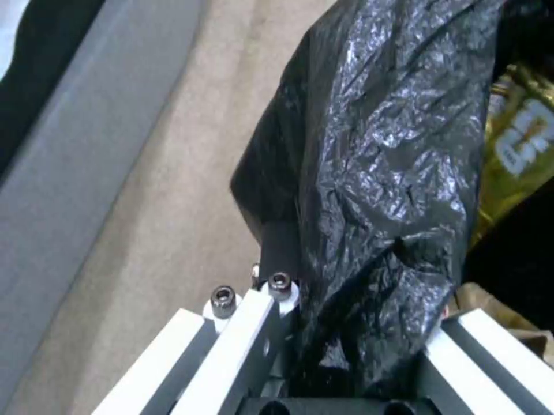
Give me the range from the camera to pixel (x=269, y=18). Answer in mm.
704
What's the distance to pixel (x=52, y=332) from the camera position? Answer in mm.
439
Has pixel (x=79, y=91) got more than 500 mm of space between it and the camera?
Nope.
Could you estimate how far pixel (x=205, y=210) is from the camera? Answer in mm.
506
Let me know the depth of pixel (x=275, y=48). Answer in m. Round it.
0.66
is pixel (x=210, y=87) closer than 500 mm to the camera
Nope.
